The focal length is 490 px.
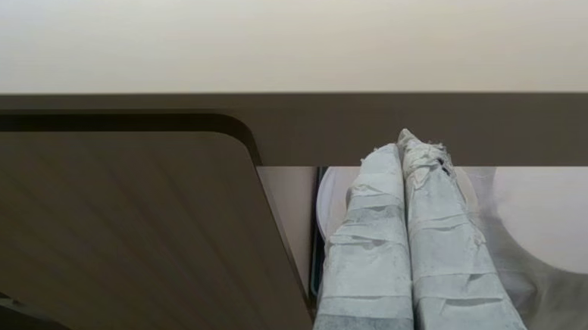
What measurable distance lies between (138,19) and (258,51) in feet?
0.306

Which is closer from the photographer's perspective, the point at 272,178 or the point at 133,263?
the point at 272,178

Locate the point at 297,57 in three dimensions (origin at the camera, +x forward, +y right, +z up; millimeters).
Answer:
(315, 3, 69)

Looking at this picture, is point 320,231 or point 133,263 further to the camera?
point 320,231

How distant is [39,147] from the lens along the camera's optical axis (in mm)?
371

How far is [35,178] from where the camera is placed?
410 mm

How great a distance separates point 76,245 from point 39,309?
0.937ft

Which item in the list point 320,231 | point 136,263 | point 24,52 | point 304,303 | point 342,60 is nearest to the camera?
point 342,60

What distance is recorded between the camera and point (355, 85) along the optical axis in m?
0.295

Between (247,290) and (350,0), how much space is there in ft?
1.306

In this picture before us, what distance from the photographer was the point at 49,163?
0.388m

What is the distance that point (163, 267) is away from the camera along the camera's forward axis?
56.1 cm

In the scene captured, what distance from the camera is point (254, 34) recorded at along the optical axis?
332 millimetres

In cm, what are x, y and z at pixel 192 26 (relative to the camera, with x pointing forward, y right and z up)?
(34.4, -6.8, 9.4)

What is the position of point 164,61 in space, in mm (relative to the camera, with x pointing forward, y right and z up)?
(328, -82, 66)

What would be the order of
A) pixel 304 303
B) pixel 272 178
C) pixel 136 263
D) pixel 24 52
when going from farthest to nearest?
1. pixel 304 303
2. pixel 136 263
3. pixel 272 178
4. pixel 24 52

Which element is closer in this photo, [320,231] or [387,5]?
[387,5]

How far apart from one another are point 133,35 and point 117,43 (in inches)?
0.46

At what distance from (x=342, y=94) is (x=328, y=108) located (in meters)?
0.018

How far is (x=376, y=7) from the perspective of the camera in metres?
0.333

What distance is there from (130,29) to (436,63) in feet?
0.680

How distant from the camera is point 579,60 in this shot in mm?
286

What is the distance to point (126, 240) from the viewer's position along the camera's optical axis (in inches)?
19.71
